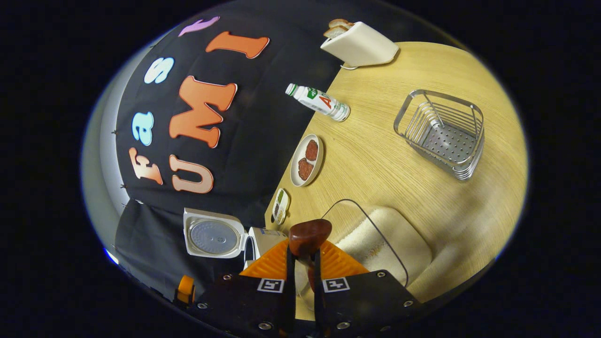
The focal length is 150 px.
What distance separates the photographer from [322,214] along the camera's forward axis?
0.398 metres

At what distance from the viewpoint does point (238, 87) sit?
53.4 centimetres

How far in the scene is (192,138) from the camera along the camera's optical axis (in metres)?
0.601

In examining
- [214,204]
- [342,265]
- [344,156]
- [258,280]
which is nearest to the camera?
[258,280]

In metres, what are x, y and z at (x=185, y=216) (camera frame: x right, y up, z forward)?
(-0.377, -0.163, 0.362)

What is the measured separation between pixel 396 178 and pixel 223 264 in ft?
4.274

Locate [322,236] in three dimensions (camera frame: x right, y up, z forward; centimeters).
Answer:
(1.5, -5.1, 9.7)

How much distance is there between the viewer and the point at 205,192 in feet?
2.601

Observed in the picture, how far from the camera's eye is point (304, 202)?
0.510 m

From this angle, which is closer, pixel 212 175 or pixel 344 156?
pixel 344 156

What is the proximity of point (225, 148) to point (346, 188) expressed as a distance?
63.6 cm

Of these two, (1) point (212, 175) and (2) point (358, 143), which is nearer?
(2) point (358, 143)

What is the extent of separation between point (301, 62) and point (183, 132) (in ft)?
2.266

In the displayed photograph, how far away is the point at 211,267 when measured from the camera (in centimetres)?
80.4

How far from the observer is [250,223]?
3.463ft

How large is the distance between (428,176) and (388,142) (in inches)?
4.64

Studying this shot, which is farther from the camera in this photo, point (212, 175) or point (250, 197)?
point (250, 197)

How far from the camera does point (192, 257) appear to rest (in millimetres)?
849

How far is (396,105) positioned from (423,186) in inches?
7.82

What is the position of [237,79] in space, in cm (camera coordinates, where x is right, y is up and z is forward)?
(-28.9, 47.1, 50.8)

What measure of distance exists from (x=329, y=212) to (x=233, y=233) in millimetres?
379

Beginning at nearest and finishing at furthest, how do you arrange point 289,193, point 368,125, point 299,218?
point 368,125 → point 299,218 → point 289,193

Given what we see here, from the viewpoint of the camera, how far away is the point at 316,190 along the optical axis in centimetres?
46.0
